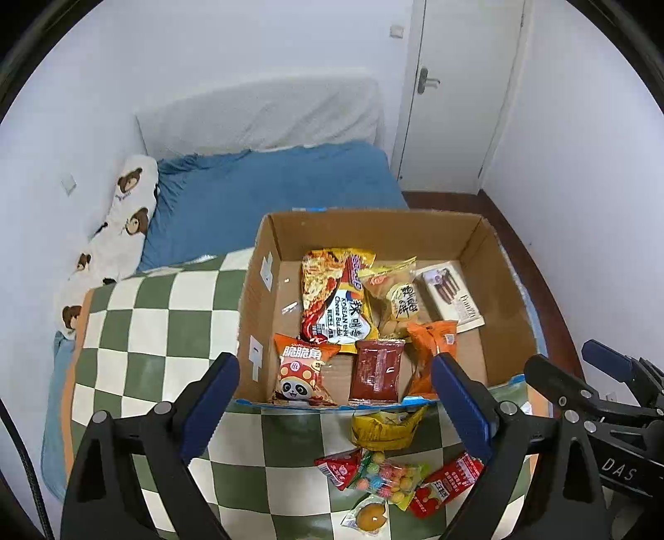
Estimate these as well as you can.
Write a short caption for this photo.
Robot grippers reach toward an open carton of packaged snacks on a bed in a small white room.
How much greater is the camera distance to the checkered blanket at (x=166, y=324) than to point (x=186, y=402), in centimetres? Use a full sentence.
In this image, the checkered blanket at (x=166, y=324) is behind point (x=186, y=402) by roughly 25.1 cm.
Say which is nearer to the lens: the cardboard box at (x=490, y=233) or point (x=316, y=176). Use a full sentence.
Measured from the camera, the closer of the cardboard box at (x=490, y=233) and point (x=316, y=176) is the cardboard box at (x=490, y=233).
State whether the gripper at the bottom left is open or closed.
It is open.
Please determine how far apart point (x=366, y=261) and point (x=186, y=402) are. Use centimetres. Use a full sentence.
As the crow flies, point (x=366, y=261) to point (x=186, y=402) is 33.4 cm.
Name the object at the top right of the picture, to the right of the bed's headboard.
It is a white door with a metal handle.
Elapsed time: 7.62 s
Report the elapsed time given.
The elapsed time is 7.62 s.
